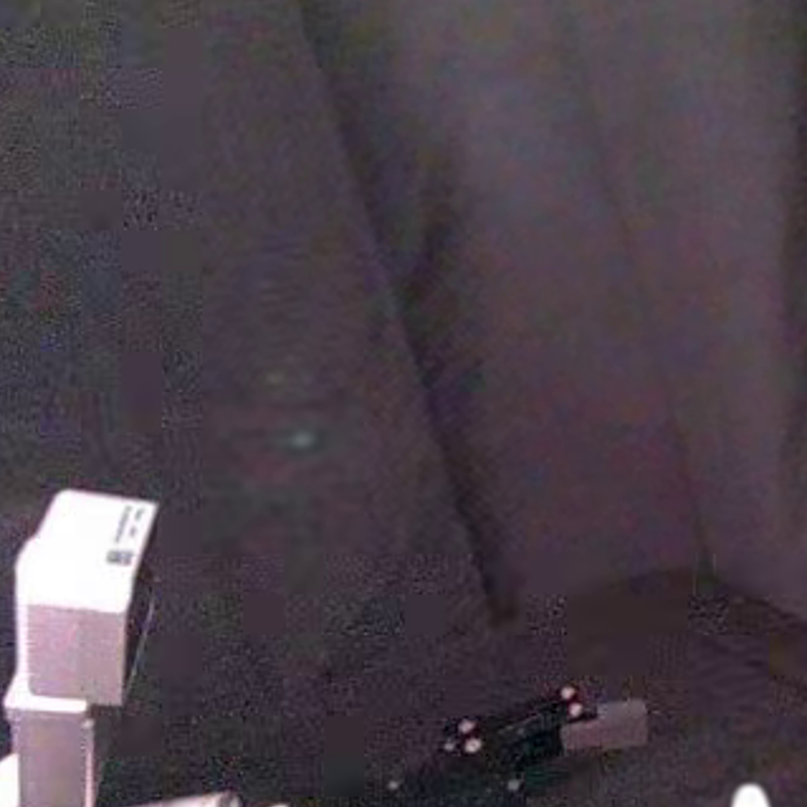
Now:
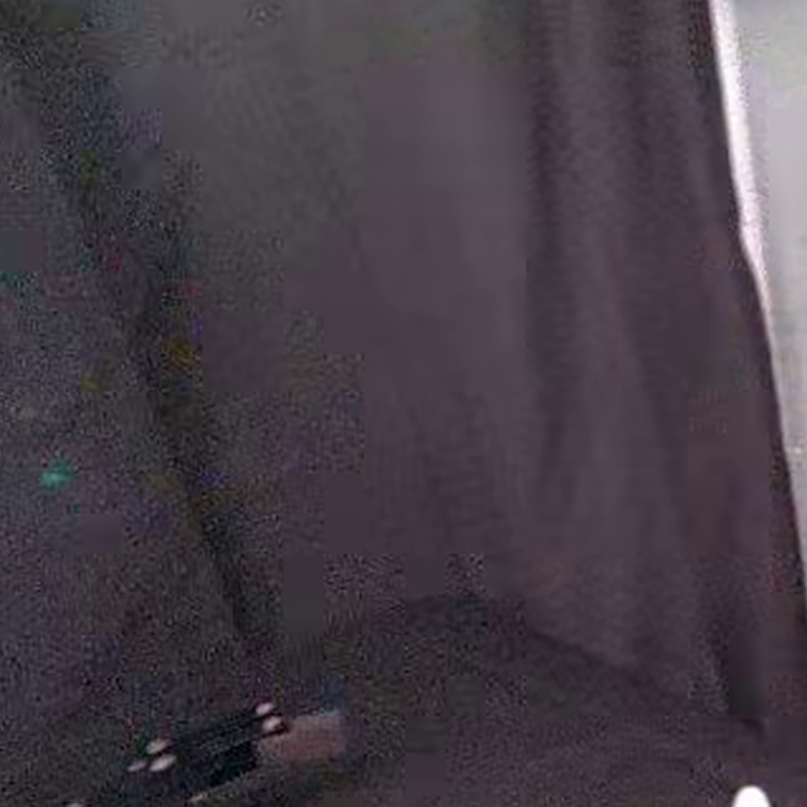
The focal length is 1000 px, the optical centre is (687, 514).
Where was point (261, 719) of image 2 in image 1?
[565, 704]
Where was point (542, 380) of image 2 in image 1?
[793, 352]
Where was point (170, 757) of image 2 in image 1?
[480, 739]
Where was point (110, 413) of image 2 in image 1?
[379, 382]
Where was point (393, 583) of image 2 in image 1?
[634, 556]
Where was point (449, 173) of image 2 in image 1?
[709, 135]
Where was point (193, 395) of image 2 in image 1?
[454, 365]
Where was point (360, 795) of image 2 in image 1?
[626, 776]
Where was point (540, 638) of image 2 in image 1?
[792, 621]
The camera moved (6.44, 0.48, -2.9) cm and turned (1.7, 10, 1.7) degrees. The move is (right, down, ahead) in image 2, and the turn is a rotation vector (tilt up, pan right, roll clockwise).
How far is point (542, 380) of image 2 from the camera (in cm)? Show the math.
In image 1: (793, 352)
Lens distortion: small
Without the rotation = (793, 352) rotated by (-1.7, -10, -1.7) degrees = (614, 382)
Parallax in x = 614 - 542 = 72 px
Pixels from centre = 614 - 687 = -73 px
Depth = (focal length · move right - pixels from centre · move ahead) / parallax = (1000 · 6.44 - (-73) · (-2.9)) / 72 = (6440 - 211.7) / 72 = 6228.3 / 72 = 86.5 cm
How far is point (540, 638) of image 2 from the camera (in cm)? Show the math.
In image 1: (792, 621)
Lens distortion: small
Without the rotation = (792, 621) rotated by (-1.7, -10, -1.7) degrees = (621, 650)
Parallax in x = 621 - 540 = 81 px
Pixels from centre = 621 - 687 = -66 px
Depth = (focal length · move right - pixels from centre · move ahead) / parallax = (1000 · 6.44 - (-66) · (-2.9)) / 81 = (6440 - 191.4) / 81 = 6248.6 / 81 = 77.1 cm
